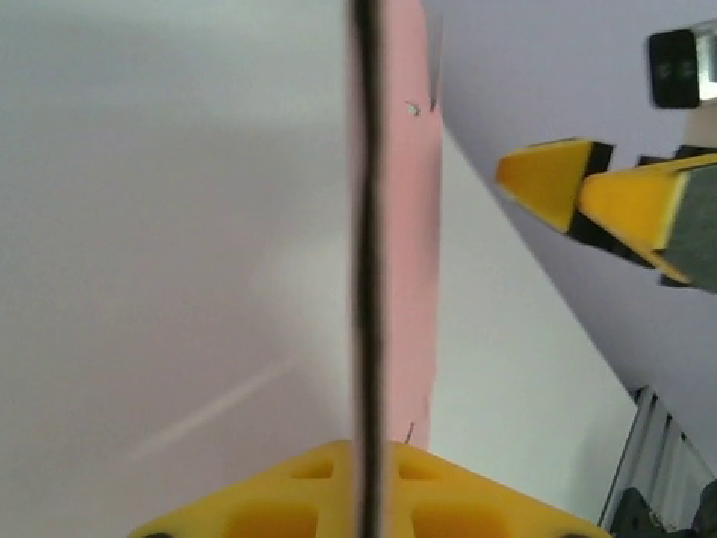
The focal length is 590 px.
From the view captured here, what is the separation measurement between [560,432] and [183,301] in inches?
14.98

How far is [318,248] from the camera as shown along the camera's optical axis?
0.461 meters

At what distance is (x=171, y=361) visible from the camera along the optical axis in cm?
32.6

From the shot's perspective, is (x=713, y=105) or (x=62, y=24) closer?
(x=713, y=105)

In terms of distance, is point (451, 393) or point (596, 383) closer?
point (451, 393)

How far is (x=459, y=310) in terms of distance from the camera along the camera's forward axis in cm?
54.5

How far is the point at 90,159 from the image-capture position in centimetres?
35.7

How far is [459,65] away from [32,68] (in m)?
0.561

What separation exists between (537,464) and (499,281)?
0.198 m

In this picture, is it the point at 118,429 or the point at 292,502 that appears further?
the point at 118,429

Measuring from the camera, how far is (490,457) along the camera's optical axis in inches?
18.27

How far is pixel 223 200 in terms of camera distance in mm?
416

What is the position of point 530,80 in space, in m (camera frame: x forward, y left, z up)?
(0.737, -0.217, 0.237)

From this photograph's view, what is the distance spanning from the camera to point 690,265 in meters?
0.248

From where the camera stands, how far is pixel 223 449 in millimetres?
322

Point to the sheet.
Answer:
(404, 266)

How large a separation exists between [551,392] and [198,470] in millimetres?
386

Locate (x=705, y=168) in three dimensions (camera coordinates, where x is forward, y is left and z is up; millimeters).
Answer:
(237, -142, 41)
